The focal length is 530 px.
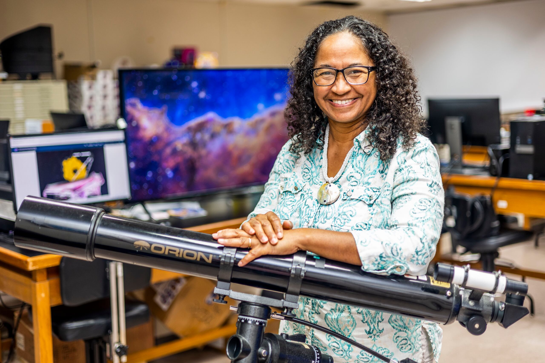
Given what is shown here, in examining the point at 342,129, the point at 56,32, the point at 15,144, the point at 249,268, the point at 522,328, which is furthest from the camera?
the point at 56,32

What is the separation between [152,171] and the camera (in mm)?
2643

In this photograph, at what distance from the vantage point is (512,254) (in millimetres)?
4574

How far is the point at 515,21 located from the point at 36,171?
6.81 metres

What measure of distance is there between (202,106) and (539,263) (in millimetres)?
3135

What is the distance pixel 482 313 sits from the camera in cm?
87

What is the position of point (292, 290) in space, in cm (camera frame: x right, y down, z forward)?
(3, 18, 87)

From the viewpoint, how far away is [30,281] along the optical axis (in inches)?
81.0

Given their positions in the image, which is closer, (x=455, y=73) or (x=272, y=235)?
(x=272, y=235)

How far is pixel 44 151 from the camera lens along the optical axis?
2242 mm

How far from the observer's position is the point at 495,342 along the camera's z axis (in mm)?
3031

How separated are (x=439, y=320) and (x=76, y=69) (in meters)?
4.90

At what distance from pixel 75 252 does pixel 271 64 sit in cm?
662

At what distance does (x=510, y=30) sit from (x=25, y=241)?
7548 mm

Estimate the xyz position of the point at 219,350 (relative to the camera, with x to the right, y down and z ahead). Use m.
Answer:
(-0.30, 0.96, 3.02)

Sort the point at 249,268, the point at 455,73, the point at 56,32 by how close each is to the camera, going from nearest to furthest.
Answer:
the point at 249,268 → the point at 56,32 → the point at 455,73

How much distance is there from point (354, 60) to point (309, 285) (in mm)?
456

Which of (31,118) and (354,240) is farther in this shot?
(31,118)

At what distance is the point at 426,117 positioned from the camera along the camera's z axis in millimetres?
4957

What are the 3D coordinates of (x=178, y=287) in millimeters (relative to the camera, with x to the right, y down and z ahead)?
(-495, 564, 2807)

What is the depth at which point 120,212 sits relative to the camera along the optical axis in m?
2.49

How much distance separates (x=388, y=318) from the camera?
1.05 meters

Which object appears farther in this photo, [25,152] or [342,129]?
[25,152]
